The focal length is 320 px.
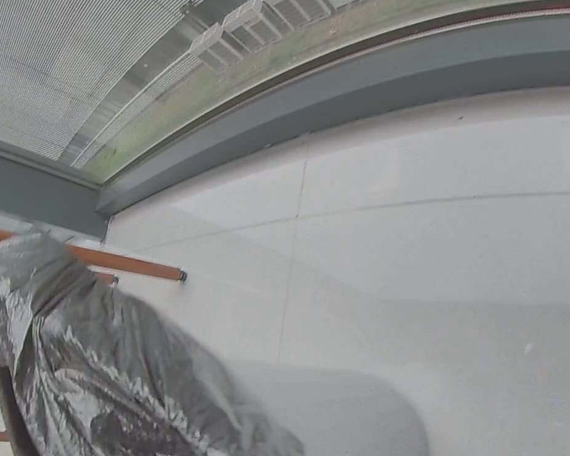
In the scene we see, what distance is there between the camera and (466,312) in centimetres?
27.5

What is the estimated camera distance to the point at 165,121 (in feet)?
2.359

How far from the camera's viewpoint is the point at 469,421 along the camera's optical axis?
0.757ft

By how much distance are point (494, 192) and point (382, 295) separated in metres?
0.166

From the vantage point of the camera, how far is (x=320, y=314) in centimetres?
38.3

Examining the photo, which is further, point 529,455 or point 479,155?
point 479,155

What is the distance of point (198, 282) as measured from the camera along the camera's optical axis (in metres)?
0.569

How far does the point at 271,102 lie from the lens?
0.517 meters

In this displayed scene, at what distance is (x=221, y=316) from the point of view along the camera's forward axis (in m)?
0.497

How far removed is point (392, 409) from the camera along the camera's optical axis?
282 millimetres

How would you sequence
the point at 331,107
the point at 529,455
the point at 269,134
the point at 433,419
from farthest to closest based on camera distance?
the point at 269,134 > the point at 331,107 > the point at 433,419 > the point at 529,455

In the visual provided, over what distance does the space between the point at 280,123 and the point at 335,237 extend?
8.20 inches

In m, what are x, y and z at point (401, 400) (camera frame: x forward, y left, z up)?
(0.281, -0.119, -0.173)

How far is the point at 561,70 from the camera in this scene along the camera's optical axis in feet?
0.896

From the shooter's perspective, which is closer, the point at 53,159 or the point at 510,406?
the point at 510,406

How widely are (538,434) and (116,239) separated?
102.3 centimetres

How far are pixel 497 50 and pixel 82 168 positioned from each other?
1035 millimetres

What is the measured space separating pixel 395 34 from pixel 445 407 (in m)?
0.460

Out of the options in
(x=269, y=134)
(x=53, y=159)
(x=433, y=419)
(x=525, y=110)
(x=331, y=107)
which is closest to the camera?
(x=433, y=419)

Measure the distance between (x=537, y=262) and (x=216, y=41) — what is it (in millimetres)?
535

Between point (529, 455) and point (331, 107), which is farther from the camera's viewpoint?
point (331, 107)

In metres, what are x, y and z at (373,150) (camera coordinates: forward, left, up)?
(0.421, -0.113, 0.105)

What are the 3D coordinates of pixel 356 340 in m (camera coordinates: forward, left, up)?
(0.339, -0.080, -0.125)
